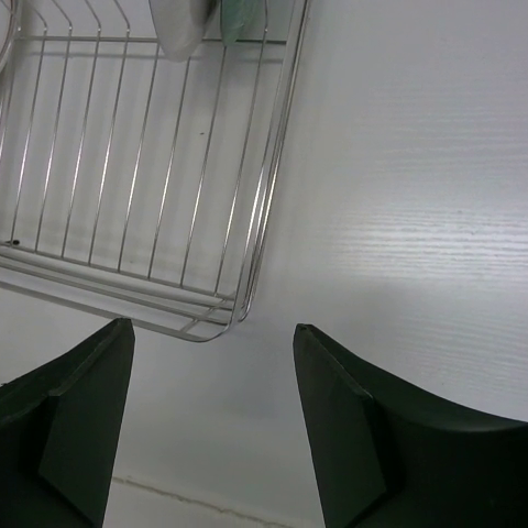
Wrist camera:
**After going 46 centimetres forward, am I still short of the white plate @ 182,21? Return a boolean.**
False

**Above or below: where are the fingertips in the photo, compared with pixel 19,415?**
Above.

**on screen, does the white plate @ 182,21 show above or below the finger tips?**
Above.

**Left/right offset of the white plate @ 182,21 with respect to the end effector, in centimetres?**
1.8 centimetres to the left.

